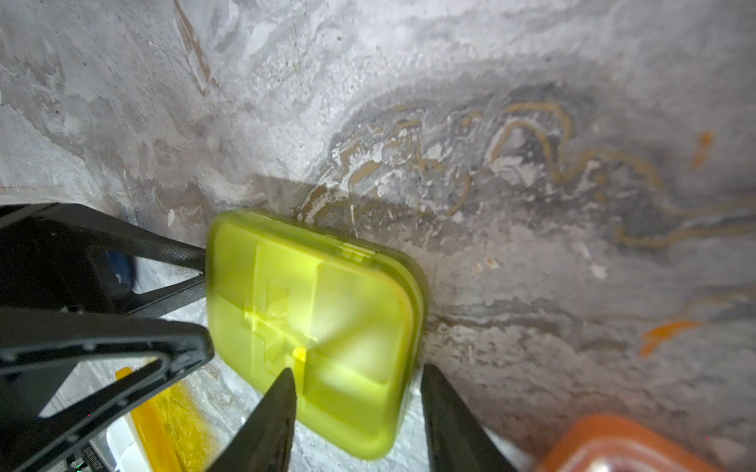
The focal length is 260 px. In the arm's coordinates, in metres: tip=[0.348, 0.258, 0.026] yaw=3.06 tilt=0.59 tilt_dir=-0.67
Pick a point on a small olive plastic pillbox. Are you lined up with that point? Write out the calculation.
Small olive plastic pillbox: at (319, 299)
Going straight down, the gripper lands at: (364, 383)
Error right in the picture ~ -0.013 m
Error up in the picture ~ 0.030 m
Picture right, in the arm's axes = (cos(yaw), sin(yaw)) = (cos(3.06), sin(3.06)) = (-0.997, 0.082)
Picture up, in the arm's axes = (-sin(yaw), cos(yaw)) = (-0.082, -0.997)
Move = error right * picture right + error up * picture up = -0.013 * (-0.997, 0.082) + 0.030 * (-0.082, -0.997) = (0.011, -0.031) m
New position = tip + move = (0.348, 0.258) + (0.011, -0.031) = (0.359, 0.227) m
Distance to move = sqrt(0.011**2 + (-0.031)**2) = 0.033 m
Lined up (within 0.02 m)? 0.033 >= 0.02, so no
